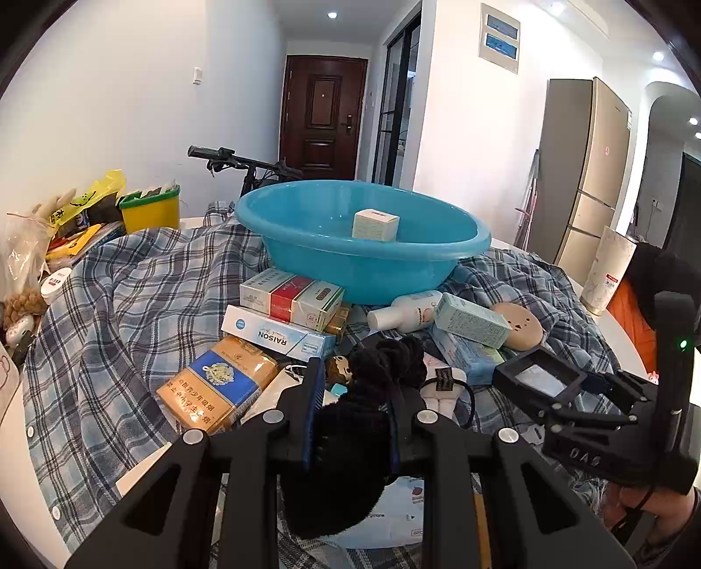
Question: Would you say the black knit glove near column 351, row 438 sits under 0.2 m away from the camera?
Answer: Yes

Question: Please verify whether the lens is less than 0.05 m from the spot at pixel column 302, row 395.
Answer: No

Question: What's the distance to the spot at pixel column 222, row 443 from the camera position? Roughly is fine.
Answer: 0.07 m

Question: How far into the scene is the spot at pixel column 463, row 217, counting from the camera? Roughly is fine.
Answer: 0.38 m

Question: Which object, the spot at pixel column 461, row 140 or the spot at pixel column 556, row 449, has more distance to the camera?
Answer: The spot at pixel column 461, row 140

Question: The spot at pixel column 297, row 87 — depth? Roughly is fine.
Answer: 3.07 m

